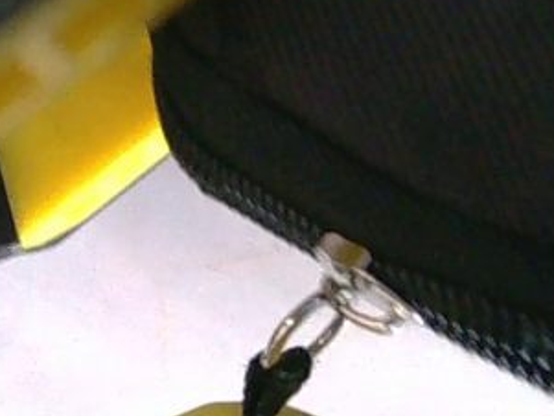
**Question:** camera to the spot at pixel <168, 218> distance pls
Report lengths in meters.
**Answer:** About 0.211 meters.

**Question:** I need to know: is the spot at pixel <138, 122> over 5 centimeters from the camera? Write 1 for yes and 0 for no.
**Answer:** 1

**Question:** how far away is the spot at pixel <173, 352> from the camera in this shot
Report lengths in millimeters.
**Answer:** About 221 millimeters.

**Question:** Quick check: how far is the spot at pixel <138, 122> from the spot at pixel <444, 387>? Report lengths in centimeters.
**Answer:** About 9.8 centimeters.

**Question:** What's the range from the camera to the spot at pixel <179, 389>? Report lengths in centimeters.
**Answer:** About 22.2 centimeters.

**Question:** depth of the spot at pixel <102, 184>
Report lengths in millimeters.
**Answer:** About 123 millimeters.

